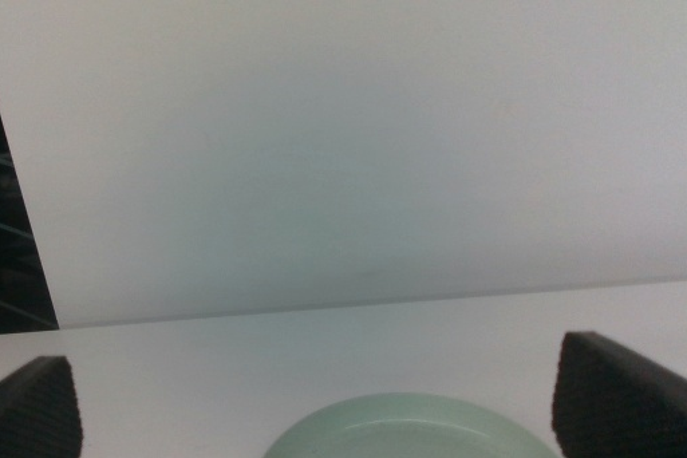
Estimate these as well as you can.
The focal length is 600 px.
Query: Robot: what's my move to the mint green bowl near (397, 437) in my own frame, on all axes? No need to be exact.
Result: Right: 66 mm, down: 202 mm, forward: 229 mm.
